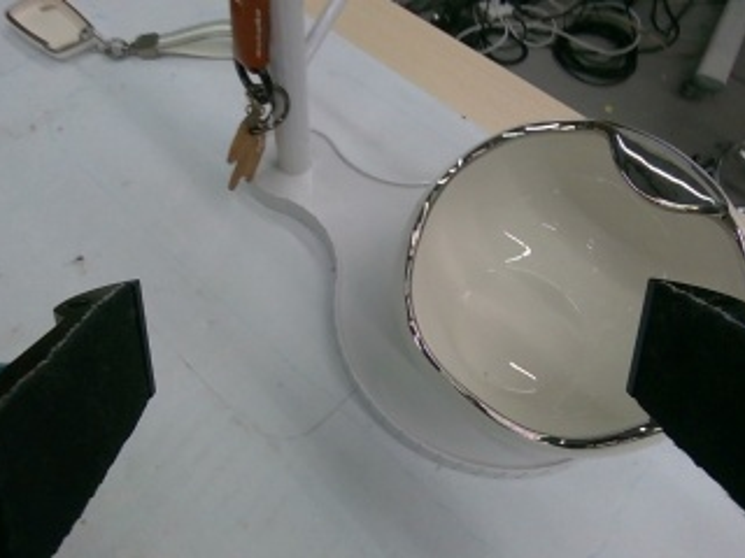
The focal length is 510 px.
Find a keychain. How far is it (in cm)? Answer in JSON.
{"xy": [61, 38], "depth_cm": 36.0}
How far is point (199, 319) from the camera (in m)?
0.274
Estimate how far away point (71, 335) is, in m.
0.069
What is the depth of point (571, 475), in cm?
24.0
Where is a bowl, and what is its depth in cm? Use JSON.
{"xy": [573, 212], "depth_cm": 22.9}
